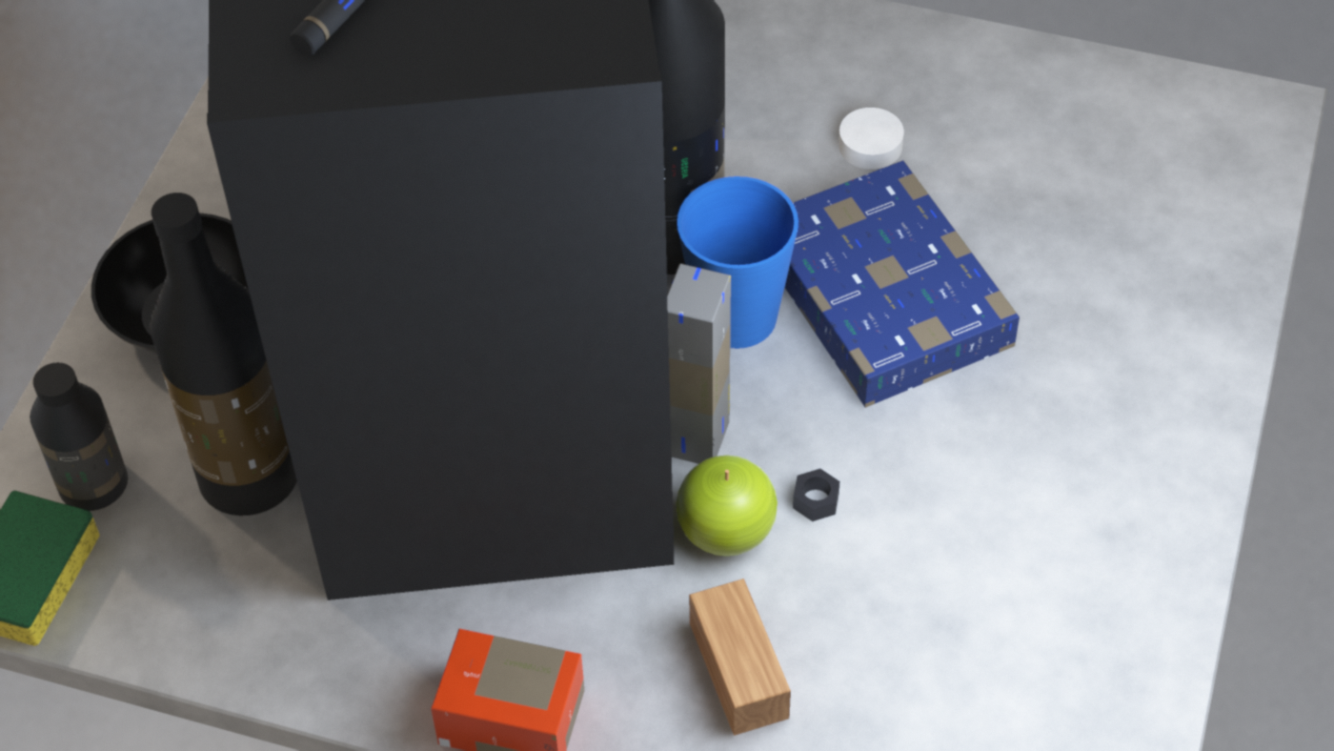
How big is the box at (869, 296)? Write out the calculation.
True size ≈ 14.0 cm
Opposite edges: (815, 333), (960, 236)
Apparent size = √((960 - 815)² + (333 - 236)²) = 174 px
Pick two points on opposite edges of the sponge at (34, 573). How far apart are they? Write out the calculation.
True size ≈ 10.7 cm
Opposite edges: (16, 641), (55, 501)
Apparent size = √((55 - 16)² + (641 - 501)²) = 145 px
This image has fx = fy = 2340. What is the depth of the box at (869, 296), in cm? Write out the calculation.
Distance from the camera = focal length × true size / apparent size = 2340 × 14.0 / 174 = 188.3 cm
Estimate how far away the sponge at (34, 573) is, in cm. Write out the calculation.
Distance from the camera = focal length × true size / apparent size = 2340 × 10.7 / 145 = 172.7 cm
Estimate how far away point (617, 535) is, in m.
1.661
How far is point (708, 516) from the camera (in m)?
1.658
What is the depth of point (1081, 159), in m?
1.931
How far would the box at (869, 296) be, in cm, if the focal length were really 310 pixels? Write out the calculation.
Distance from the camera = focal length × true size / apparent size = 310 × 14.0 / 174 = 24.9 cm
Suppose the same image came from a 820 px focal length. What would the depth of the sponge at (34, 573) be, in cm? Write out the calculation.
Distance from the camera = focal length × true size / apparent size = 820 × 10.7 / 145 = 60.5 cm
